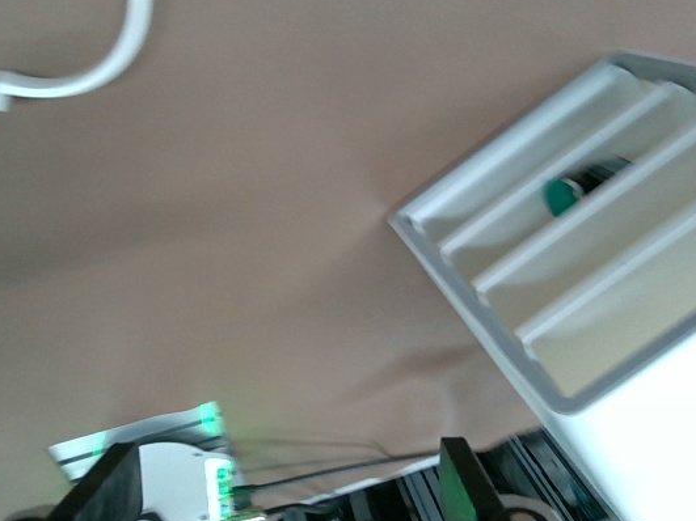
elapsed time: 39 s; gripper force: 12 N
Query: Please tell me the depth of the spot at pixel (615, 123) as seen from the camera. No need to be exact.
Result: 0.45 m
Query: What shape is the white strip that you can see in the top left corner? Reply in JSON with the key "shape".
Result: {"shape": "curved"}
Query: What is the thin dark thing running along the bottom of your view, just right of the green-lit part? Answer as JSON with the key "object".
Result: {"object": "cable"}
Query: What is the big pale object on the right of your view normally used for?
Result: holding and sorting small items
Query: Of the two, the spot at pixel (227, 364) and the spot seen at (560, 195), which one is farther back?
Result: the spot at pixel (227, 364)
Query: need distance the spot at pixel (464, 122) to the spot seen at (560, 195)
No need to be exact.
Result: 0.12 m
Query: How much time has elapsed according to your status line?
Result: The elapsed time is 39 s.
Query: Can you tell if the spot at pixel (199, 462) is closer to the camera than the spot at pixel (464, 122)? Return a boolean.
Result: false
